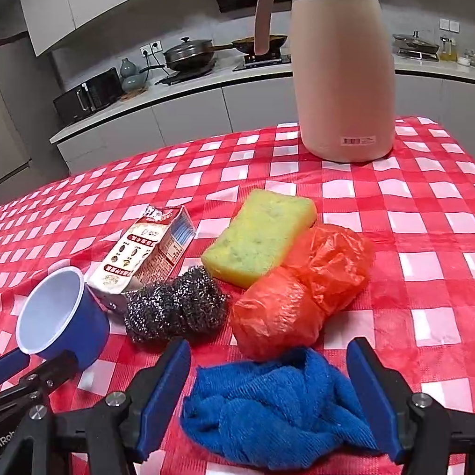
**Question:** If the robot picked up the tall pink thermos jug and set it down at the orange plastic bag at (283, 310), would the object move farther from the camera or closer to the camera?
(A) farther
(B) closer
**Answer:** B

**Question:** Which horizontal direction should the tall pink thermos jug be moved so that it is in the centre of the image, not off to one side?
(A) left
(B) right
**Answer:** A

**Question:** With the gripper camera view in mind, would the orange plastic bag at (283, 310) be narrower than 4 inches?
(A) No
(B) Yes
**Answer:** B

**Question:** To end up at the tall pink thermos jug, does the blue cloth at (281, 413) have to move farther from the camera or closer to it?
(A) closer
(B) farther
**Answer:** B

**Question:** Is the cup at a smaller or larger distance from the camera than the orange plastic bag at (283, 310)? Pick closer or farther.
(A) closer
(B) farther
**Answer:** B

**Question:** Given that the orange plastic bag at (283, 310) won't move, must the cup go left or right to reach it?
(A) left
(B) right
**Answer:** B

